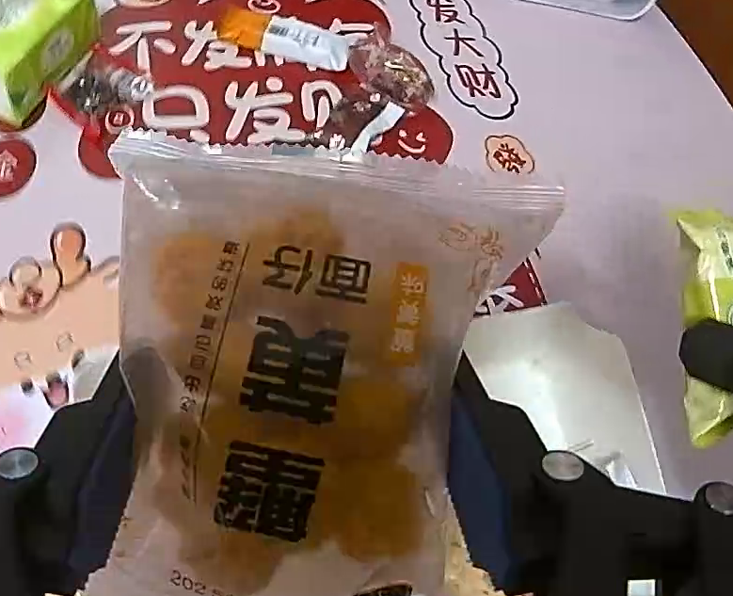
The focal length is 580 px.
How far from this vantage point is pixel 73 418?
0.087 m

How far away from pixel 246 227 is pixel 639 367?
42.7 centimetres

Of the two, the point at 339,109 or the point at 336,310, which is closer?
the point at 336,310

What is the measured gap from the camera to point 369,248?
0.106 meters

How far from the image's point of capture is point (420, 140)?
0.496 metres

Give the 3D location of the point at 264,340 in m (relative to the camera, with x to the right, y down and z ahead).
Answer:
(-0.017, 0.007, 0.099)

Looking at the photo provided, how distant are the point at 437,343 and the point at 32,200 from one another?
39.5cm

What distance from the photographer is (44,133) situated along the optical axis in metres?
0.415

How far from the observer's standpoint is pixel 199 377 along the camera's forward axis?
0.096m

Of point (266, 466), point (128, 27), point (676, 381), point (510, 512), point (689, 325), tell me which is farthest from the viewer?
point (128, 27)

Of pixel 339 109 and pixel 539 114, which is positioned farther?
pixel 539 114

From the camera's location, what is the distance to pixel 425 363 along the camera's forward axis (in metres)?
0.107

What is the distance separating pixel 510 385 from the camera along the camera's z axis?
0.407m

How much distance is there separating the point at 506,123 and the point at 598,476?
0.497 meters

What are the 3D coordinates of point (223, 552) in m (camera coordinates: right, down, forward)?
(-0.024, 0.048, 0.098)

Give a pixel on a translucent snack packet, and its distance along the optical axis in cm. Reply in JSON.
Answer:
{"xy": [314, 397], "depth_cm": 10.1}

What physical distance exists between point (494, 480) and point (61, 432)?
0.223ft

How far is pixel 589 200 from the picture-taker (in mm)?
508
